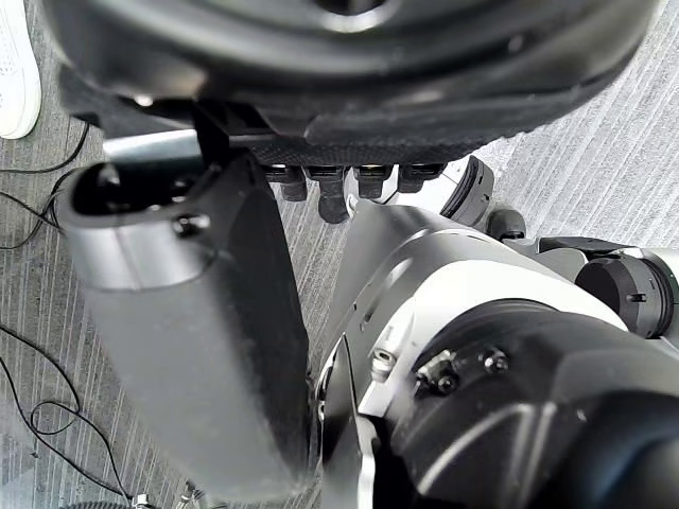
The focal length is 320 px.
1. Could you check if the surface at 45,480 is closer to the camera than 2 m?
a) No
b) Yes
b
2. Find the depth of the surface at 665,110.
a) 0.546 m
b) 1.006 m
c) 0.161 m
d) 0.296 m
a
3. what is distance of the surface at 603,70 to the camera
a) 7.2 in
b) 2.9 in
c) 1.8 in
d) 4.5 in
c
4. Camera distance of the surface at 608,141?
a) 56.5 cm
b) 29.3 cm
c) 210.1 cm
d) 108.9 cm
a
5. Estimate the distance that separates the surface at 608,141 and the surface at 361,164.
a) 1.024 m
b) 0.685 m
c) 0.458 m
b
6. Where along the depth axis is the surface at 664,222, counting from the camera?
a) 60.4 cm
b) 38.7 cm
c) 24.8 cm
a
